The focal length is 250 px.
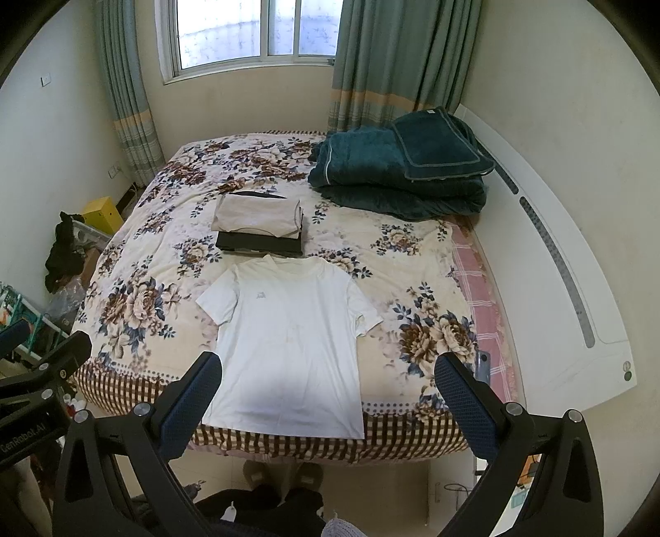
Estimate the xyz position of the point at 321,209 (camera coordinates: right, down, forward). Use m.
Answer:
(-0.044, -0.316, 1.033)

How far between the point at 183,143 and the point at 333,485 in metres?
2.46

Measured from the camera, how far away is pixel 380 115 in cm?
138.5

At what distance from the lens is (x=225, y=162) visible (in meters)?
1.18

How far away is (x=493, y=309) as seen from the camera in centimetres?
84.9

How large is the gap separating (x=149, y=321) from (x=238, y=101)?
1519 mm

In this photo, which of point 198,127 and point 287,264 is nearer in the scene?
point 287,264

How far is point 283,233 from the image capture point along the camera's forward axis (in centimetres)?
78.1

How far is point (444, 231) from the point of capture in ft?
3.34

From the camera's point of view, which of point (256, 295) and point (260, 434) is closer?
point (260, 434)

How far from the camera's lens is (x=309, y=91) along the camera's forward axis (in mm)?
1297

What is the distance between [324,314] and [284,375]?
0.23 meters

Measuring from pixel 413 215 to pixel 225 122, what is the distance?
1485mm

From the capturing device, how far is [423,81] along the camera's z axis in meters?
1.14

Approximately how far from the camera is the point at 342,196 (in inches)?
40.34

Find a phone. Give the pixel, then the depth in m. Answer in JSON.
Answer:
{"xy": [483, 367], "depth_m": 0.724}

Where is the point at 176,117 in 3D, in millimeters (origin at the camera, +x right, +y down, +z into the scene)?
(-1188, -1274, 1323)

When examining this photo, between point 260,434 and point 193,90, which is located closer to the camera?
point 260,434
